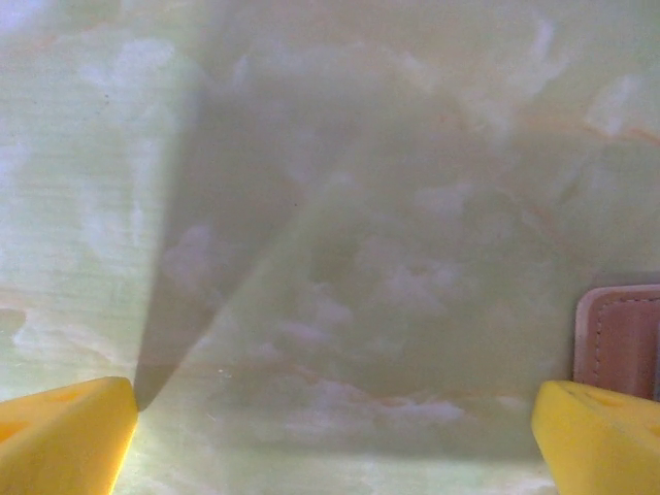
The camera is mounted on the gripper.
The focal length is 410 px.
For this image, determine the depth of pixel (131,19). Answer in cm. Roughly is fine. 8 centimeters.
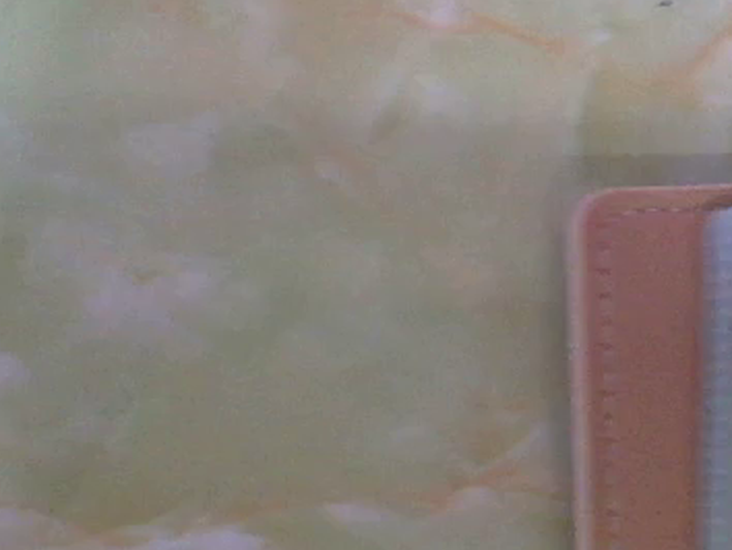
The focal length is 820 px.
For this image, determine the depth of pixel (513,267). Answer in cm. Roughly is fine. 10 centimeters.
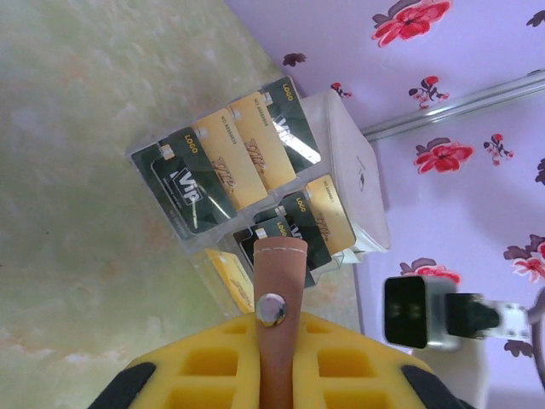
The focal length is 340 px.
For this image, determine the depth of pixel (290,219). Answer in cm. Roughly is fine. 32 centimeters.
